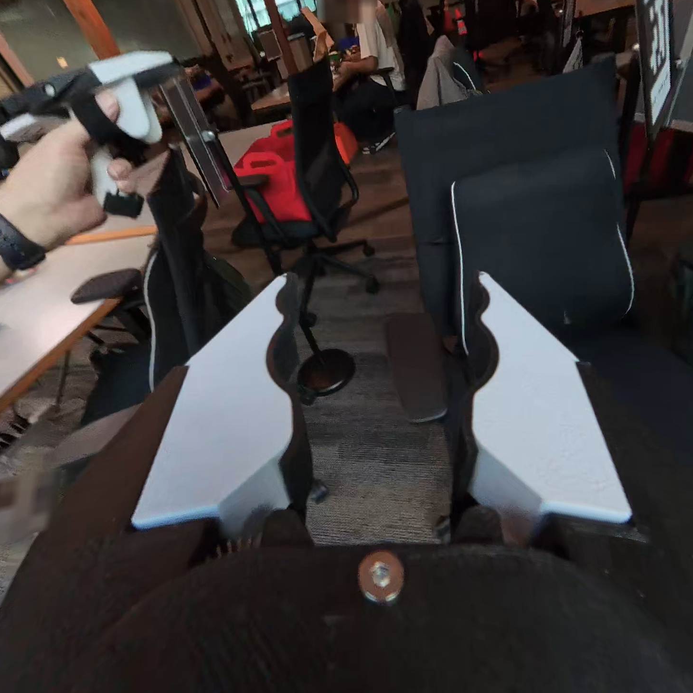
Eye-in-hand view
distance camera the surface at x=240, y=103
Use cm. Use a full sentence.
The estimated depth of the surface at x=240, y=103 from the camera is 339.4 centimetres.
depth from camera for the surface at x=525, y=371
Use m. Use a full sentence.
The surface at x=525, y=371 lies at roughly 0.086 metres from the camera.
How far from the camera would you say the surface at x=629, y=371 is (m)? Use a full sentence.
The surface at x=629, y=371 sits 0.754 metres from the camera.
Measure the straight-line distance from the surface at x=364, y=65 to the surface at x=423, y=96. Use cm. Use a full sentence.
From the surface at x=364, y=65 to the surface at x=423, y=96 it is 231.8 centimetres.
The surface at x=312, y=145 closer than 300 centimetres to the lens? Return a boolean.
True
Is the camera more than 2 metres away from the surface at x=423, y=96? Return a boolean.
False
